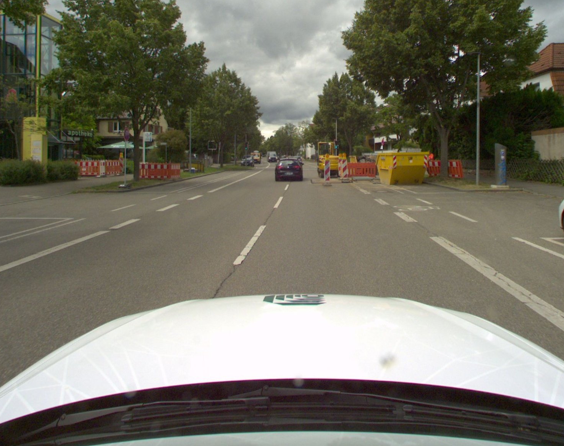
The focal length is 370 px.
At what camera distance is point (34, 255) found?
6.34m

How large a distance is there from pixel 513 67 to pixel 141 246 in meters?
20.3

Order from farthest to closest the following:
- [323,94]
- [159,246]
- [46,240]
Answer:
[323,94] > [46,240] > [159,246]

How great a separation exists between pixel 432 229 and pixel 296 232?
2.79 meters

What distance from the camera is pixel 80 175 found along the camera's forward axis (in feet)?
72.4

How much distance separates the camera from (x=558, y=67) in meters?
22.6

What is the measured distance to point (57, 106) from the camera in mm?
17930

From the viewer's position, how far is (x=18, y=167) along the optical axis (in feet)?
57.1

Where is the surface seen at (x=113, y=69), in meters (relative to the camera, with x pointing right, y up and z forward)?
(-7.64, 6.78, 15.92)

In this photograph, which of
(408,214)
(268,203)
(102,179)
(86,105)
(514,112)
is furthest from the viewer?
(102,179)

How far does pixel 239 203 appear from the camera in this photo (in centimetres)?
1236

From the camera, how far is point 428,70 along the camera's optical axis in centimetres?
1640

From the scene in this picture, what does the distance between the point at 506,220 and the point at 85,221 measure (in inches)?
395

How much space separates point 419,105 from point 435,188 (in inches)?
369

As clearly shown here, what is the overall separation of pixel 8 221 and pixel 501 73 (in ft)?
68.9

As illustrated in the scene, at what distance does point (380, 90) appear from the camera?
19.2 meters

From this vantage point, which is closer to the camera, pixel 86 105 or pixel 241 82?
pixel 86 105

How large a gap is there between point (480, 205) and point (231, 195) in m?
8.92

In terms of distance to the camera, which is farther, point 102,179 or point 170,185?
point 102,179

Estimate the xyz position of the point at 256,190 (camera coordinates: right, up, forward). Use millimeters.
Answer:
(-1179, 1539, 17264)

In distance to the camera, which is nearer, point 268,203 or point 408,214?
point 408,214

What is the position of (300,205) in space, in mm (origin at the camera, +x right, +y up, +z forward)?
(587, 565, 11721)

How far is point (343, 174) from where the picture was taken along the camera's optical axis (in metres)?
21.2
